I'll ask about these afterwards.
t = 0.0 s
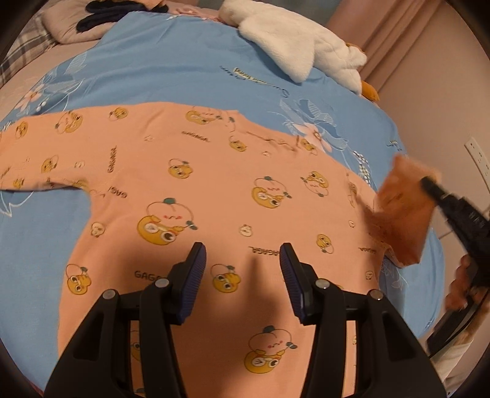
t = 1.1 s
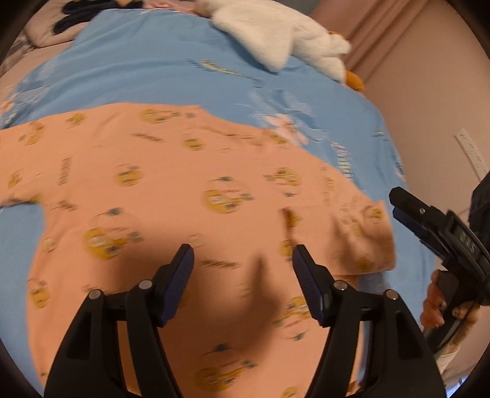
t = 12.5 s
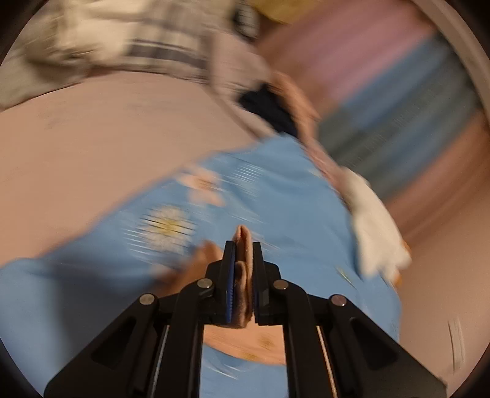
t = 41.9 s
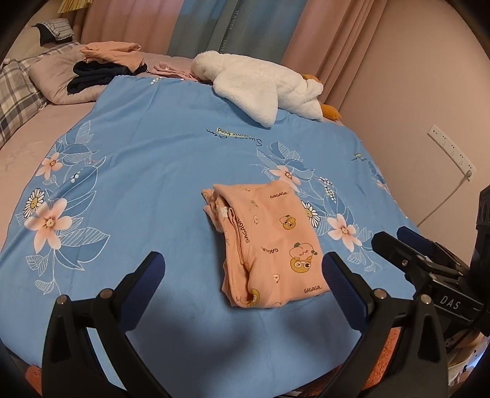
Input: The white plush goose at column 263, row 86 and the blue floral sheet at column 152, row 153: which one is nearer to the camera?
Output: The blue floral sheet.
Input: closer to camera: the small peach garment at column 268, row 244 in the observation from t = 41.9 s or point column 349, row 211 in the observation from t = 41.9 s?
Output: the small peach garment at column 268, row 244 in the observation from t = 41.9 s
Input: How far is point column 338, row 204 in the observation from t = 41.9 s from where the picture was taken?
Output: Depth: 0.471 m.
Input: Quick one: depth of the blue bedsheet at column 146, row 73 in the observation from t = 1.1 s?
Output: I'd say 0.232 m.
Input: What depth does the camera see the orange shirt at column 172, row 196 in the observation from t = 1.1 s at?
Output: 0.160 m.
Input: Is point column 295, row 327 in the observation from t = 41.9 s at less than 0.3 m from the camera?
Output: Yes.
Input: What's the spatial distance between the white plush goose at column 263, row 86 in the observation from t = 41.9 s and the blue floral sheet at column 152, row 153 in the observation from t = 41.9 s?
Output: Roughly 0.437 m in a straight line.
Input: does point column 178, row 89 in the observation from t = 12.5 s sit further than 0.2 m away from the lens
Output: Yes.
